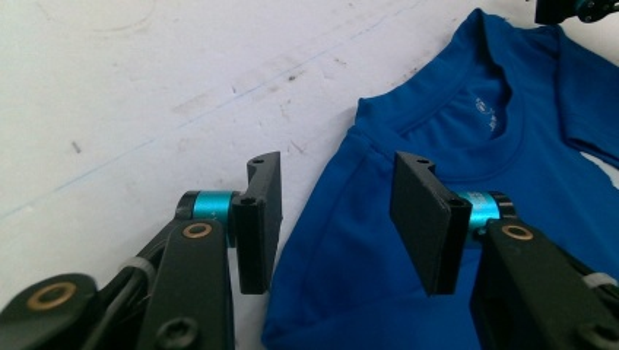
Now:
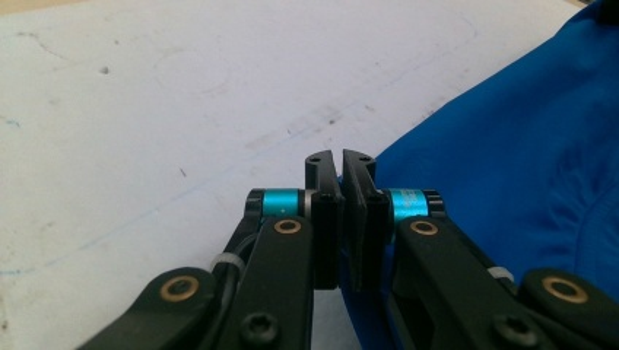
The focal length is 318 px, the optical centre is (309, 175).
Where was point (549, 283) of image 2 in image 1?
on the gripper
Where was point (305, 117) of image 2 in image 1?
[257, 70]
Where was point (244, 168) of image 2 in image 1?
[169, 141]
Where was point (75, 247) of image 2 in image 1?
out of view
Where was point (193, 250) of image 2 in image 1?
[87, 264]
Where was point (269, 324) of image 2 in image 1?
on the gripper
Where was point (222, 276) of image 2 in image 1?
on the gripper
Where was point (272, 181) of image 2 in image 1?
[208, 160]
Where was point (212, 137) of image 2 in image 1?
[124, 96]
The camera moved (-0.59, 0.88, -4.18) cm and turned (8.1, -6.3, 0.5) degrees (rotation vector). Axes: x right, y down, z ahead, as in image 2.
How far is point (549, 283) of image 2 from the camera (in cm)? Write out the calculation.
In image 1: it moves with the camera, so can't triangulate
Depth ≈ 5.9 cm
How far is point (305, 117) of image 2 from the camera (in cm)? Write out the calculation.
In image 1: (257, 70)
Lens distortion: small
Without the rotation = (257, 70) rotated by (-8.1, 6.3, -0.5) degrees = (293, 119)
Parallax in x = 293 − 305 = -12 px
Pixels from centre = 293 − 309 = -16 px
Depth = (focal length × move right − pixels from centre × move ahead) / parallax = (318 × (-0.59) − (-16) × (-4.18)) / (-12) = (-187.62 − 66.88) / (-12) = -254.5 / (-12) = 21.2 cm
